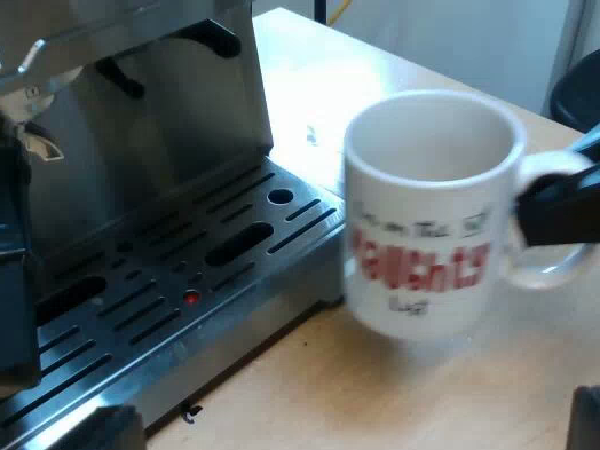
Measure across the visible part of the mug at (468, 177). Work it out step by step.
Physical span ≈ 11.7 cm
Edge pixels: (468, 93), (468, 329)
Apparent span = 329 − 93 = 236 px
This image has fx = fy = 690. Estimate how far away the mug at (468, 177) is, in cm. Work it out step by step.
Depth = focal length × physical span / apparent span = 690 × 11.7 / 236 = 34.2 cm
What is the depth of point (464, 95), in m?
0.336
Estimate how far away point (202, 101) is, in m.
0.477
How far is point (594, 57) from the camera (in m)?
1.178
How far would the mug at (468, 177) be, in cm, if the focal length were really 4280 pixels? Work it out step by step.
Depth = focal length × physical span / apparent span = 4280 × 11.7 / 236 = 212.2 cm
